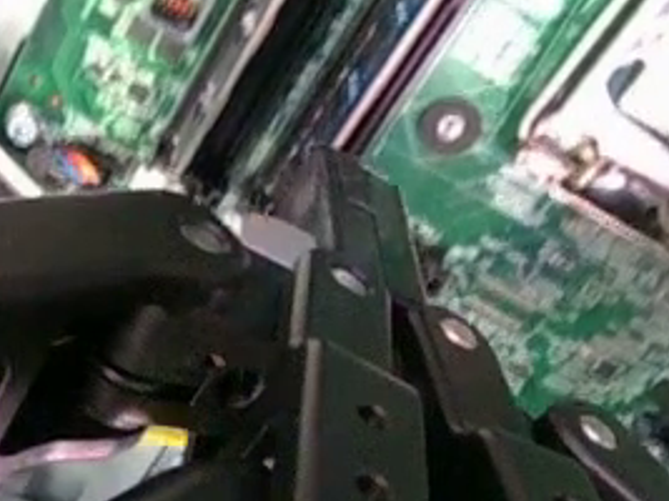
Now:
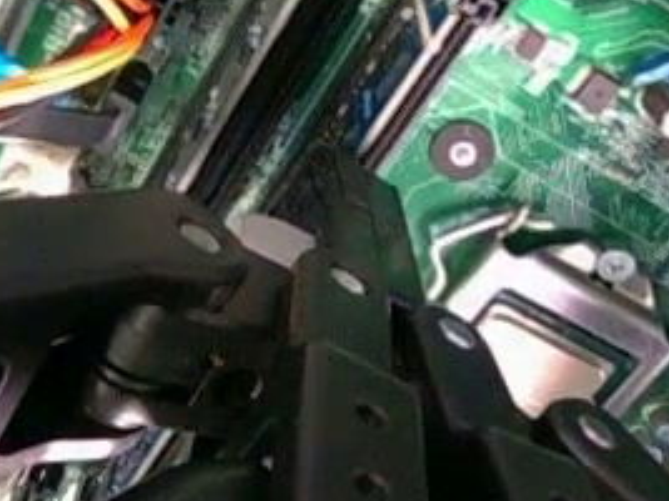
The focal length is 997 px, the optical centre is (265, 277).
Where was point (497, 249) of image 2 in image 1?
out of view
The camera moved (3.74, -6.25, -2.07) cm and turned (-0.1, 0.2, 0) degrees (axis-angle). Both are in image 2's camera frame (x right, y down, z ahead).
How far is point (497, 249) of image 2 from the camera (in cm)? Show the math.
In image 1: out of view, so can't triangulate
Depth by eye ≈ 19.0 cm
